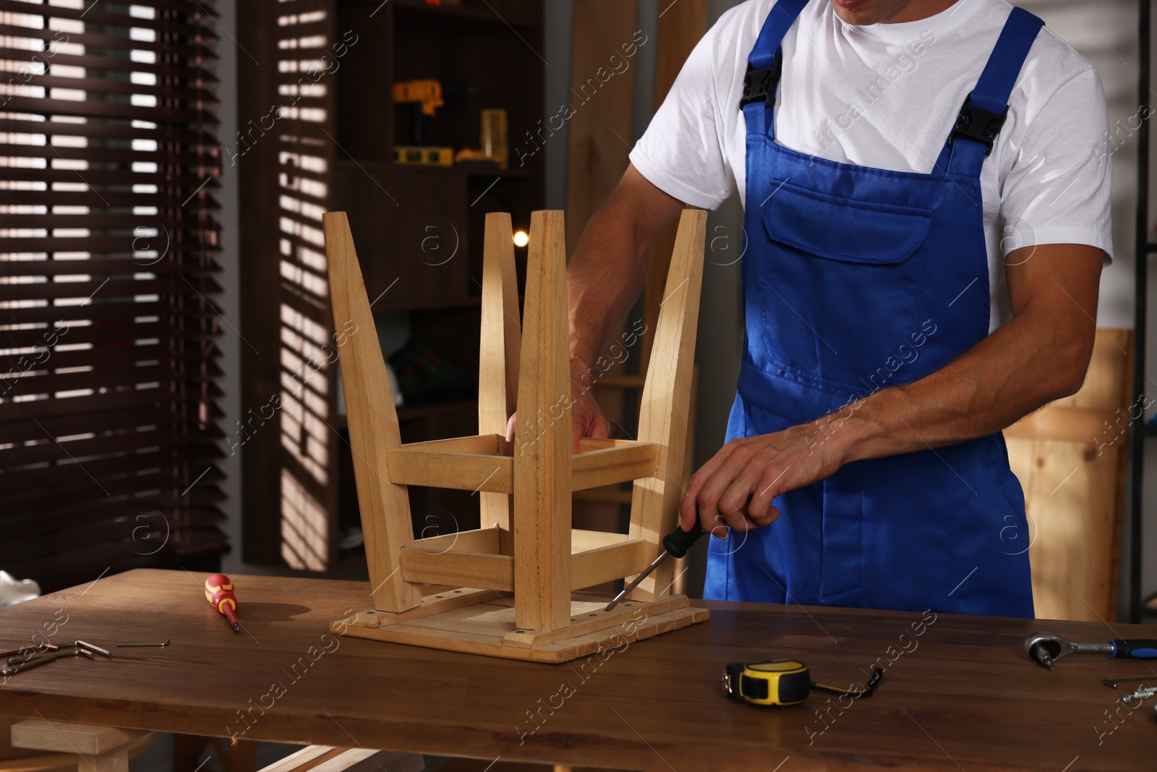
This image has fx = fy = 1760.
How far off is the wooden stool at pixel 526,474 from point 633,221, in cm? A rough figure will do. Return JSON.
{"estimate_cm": 69}
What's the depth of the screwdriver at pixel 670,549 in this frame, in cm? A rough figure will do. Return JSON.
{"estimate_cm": 179}
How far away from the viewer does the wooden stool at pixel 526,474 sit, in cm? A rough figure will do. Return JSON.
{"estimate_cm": 168}
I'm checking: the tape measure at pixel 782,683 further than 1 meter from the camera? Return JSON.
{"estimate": true}
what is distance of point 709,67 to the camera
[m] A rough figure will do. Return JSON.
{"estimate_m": 2.20}
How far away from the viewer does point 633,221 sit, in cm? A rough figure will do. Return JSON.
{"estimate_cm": 229}
